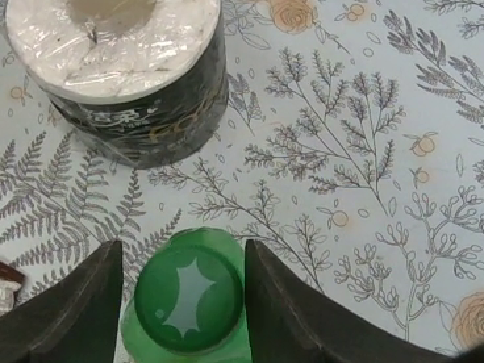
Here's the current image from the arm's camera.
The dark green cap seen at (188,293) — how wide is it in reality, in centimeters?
2.9 cm
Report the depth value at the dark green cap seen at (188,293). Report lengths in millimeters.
133 mm
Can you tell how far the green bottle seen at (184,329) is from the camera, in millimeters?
132 mm
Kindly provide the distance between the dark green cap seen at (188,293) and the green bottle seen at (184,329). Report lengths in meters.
0.009 m
